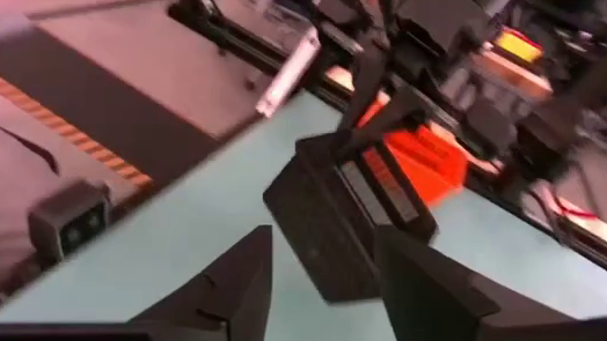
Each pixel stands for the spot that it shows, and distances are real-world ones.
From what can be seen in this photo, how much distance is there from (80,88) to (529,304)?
225.6 centimetres

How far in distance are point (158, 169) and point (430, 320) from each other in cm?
175.0

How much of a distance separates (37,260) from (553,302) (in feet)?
1.809

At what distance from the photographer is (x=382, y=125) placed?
0.980ft

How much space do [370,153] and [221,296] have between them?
0.844ft

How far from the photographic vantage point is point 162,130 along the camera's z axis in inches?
75.12

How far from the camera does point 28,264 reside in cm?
27.2

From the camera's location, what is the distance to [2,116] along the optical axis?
5.284 ft

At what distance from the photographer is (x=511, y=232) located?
0.550 meters

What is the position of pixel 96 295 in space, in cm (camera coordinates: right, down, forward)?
(-15.5, 9.4, 27.7)

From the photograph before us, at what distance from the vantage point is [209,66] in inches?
100.67

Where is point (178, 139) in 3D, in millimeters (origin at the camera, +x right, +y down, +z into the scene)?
(-629, -157, 1905)

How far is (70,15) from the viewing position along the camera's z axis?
243.0 centimetres

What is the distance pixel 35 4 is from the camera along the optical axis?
2.362m

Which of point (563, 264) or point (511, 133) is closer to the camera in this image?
point (511, 133)

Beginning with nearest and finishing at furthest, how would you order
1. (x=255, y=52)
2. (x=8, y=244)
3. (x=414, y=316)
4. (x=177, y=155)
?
1. (x=414, y=316)
2. (x=8, y=244)
3. (x=255, y=52)
4. (x=177, y=155)

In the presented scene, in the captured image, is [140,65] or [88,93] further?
[140,65]
